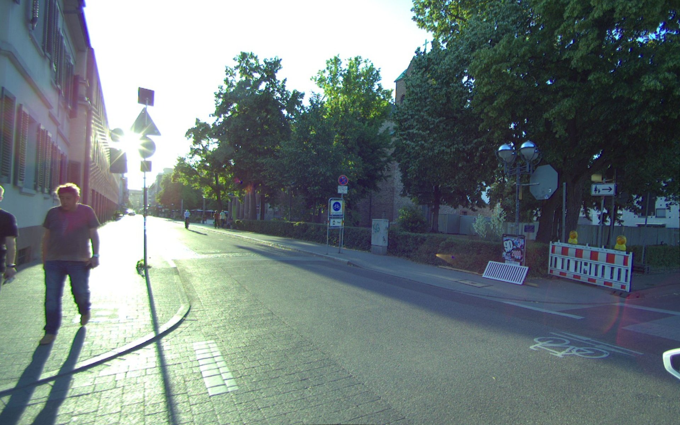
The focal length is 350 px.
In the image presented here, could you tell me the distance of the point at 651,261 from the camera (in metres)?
15.5

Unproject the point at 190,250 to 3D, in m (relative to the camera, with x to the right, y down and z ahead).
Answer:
(-5.59, 1.25, 12.84)

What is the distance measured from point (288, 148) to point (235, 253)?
10.5 m

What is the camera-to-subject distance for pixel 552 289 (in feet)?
28.4

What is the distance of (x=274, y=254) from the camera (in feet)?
42.1

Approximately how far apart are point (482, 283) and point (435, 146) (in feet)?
23.6

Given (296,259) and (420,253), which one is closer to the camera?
(296,259)

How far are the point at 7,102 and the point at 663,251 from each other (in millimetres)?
23596

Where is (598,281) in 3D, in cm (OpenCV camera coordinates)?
(696, 173, 951)

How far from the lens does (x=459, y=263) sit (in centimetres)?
1150

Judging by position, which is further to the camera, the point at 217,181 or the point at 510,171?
the point at 217,181

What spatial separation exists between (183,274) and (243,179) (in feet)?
87.5

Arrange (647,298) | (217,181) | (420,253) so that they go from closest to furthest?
(647,298) < (420,253) < (217,181)

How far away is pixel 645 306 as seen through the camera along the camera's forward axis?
7.38 metres

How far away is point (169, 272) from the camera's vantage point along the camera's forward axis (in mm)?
8529

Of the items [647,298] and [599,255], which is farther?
[599,255]

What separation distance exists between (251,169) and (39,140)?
2223cm

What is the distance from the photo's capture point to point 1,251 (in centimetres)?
394

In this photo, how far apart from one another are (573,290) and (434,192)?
3146cm

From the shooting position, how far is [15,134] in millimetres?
7065

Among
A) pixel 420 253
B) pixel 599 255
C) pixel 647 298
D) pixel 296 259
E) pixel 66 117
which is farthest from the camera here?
pixel 66 117

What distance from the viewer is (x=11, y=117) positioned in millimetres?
6962

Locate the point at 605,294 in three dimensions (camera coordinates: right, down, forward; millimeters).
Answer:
(6475, 1888, 8581)
